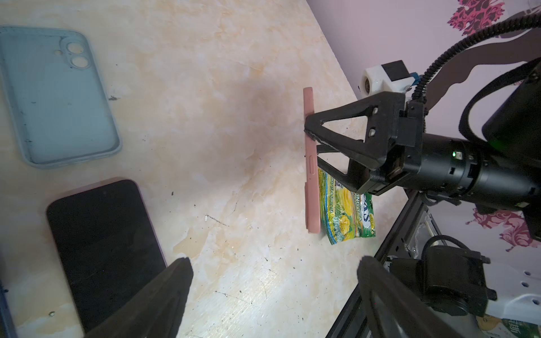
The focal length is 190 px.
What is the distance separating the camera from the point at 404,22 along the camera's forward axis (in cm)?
50.0

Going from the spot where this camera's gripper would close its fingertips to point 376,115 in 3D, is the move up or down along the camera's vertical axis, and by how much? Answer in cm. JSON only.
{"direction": "up", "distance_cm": 8.9}

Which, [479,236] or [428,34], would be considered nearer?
[428,34]

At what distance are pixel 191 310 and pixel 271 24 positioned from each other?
1.741 ft

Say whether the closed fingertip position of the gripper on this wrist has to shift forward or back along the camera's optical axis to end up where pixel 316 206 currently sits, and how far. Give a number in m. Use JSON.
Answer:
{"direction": "forward", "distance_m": 0.072}

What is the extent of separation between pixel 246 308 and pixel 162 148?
22.0 centimetres

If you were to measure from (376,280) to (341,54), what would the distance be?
0.700 metres

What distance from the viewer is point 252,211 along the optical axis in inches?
11.24

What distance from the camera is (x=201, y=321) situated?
0.213 metres

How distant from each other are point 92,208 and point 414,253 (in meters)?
0.617

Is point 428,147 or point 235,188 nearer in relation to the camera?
point 428,147

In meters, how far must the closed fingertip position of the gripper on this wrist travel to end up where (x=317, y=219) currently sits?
0.080

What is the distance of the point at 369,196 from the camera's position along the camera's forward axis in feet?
1.352

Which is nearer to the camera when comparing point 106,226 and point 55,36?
point 106,226

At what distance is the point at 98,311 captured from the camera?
17.1 cm

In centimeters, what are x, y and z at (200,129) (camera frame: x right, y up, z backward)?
(-10.8, 4.4, -28.1)

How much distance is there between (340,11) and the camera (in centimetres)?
60.0

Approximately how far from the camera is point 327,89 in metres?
0.500

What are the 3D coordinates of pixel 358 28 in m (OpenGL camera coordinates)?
(0.260, 0.381, -0.579)

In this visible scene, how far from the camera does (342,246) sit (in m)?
0.360

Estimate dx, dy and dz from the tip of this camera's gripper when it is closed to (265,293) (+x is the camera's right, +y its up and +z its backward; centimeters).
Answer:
(-1.1, -11.8, -16.5)

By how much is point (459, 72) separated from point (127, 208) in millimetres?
702

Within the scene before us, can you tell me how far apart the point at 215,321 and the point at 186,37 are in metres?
0.390

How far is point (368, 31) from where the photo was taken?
562mm

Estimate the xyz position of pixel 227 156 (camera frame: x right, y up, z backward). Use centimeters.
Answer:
(-7.1, 0.7, -29.0)

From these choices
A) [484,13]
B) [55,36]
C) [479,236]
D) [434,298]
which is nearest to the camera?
[55,36]

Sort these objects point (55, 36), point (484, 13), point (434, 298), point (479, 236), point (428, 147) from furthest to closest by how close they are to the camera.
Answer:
point (479, 236)
point (484, 13)
point (434, 298)
point (55, 36)
point (428, 147)
